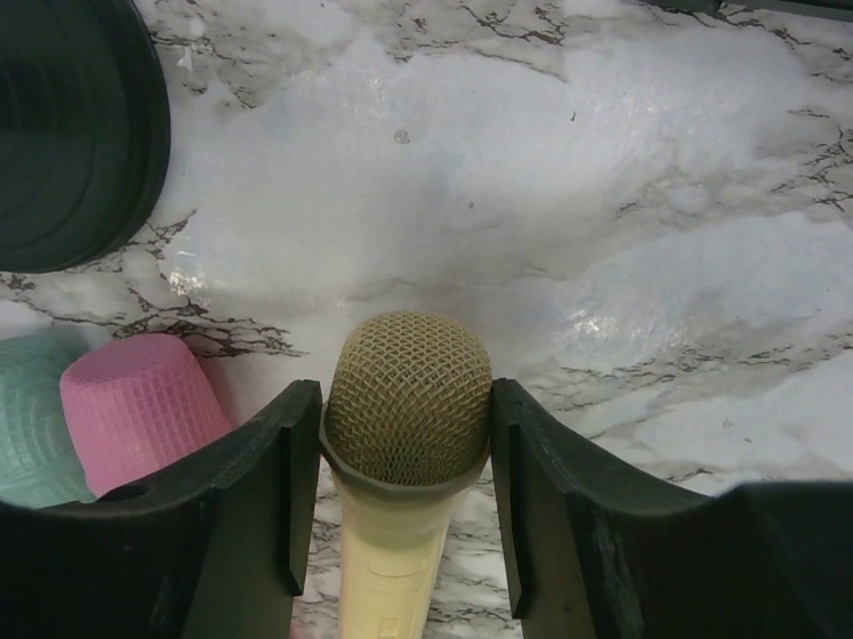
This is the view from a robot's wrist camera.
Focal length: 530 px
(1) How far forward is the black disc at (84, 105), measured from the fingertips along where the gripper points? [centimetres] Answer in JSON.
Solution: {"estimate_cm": 6}
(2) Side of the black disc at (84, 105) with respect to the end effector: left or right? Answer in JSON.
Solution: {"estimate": "left"}
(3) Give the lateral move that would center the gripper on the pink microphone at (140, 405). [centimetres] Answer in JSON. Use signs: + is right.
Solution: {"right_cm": -8}
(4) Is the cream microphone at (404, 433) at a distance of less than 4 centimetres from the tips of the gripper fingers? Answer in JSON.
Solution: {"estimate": true}
